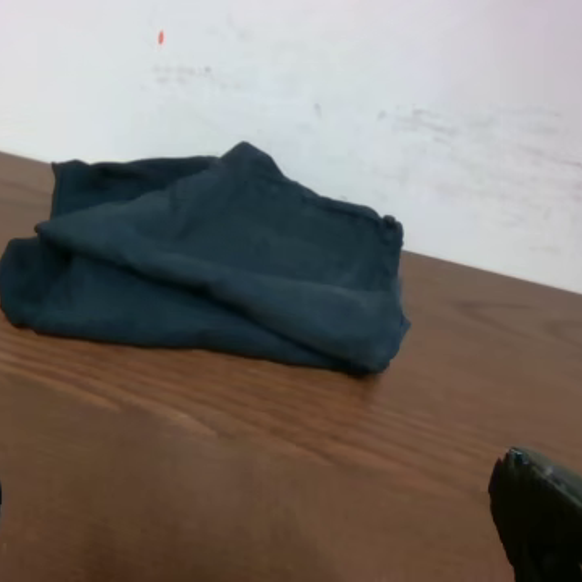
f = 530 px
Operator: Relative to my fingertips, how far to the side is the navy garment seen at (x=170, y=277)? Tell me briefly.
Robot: 5.4 centimeters left, approximately.
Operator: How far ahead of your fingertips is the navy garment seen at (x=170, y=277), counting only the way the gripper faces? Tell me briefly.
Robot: 26.7 centimeters.
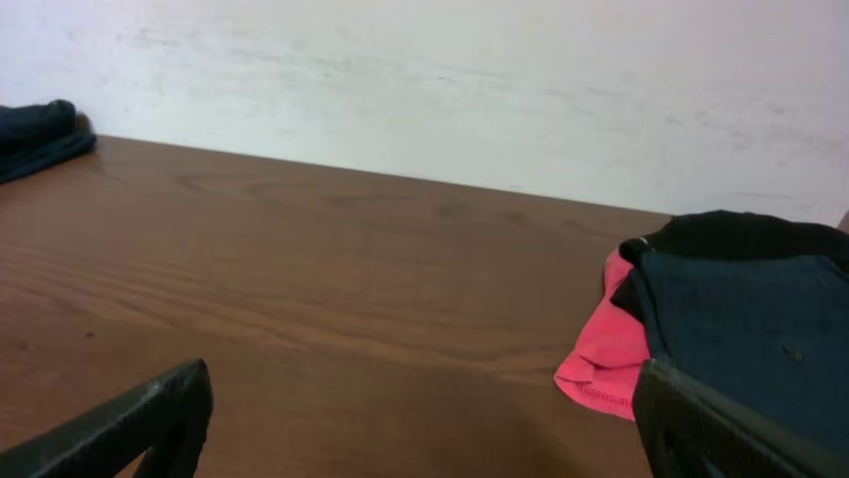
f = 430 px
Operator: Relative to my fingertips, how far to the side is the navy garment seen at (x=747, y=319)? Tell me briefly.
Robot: 28.2 centimeters right, approximately.
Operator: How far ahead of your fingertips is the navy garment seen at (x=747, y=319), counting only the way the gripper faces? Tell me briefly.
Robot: 23.7 centimeters.
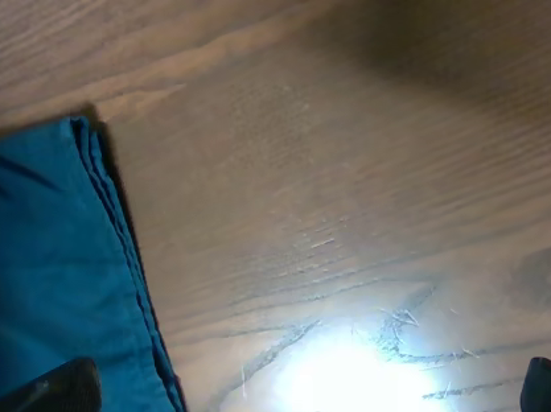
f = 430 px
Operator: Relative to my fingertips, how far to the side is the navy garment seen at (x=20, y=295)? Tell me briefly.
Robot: 22.8 centimeters left, approximately.
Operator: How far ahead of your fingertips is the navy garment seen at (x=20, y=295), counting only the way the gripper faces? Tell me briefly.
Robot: 21.0 centimeters.
